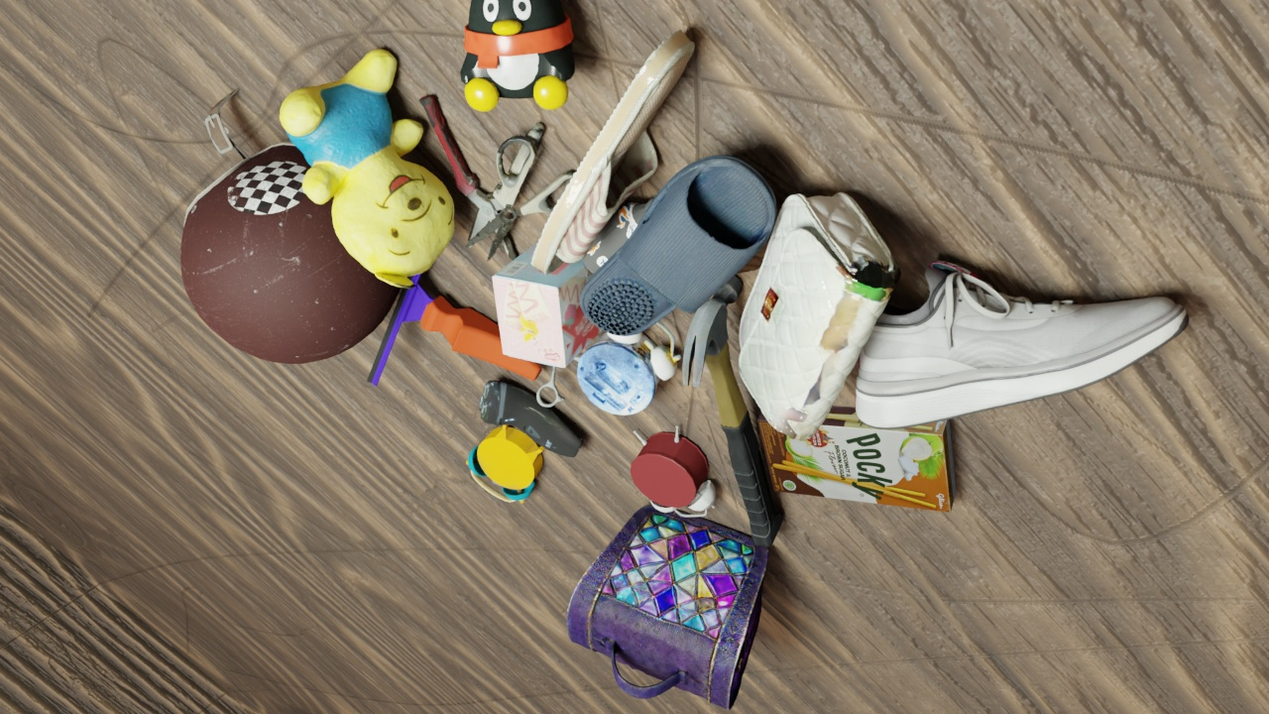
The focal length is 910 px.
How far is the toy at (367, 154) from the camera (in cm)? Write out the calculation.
Edges: (328, 82), (409, 288)
Physical size across the line of sight ≈ 22.2 cm
Apparent size = √((409 - 328)² + (288 - 82)²) = 221 px
Depth = focal length × physical size / apparent size = 910 × 22.2 / 221 = 91.4 cm
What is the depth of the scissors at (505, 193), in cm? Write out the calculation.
Edges: (423, 96), (513, 258)
Physical size across the line of sight ≈ 19.0 cm
Apparent size = √((513 - 423)² + (258 - 96)²) = 185 px
Depth = focal length × physical size / apparent size = 910 × 19.0 / 185 = 93.5 cm
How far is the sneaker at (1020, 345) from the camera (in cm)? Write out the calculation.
Edges: (856, 382), (1184, 307)
Physical size across the line of sight ≈ 27.8 cm
Apparent size = √((1184 - 856)² + (382 - 307)²) = 336 px
Depth = focal length × physical size / apparent size = 910 × 27.8 / 336 = 75.3 cm
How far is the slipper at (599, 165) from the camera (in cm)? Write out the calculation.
Edges: (694, 41), (547, 271)
Physical size across the line of sight ≈ 24.2 cm
Apparent size = √((694 - 547)² + (271 - 41)²) = 273 px
Depth = focal length × physical size / apparent size = 910 × 24.2 / 273 = 80.7 cm
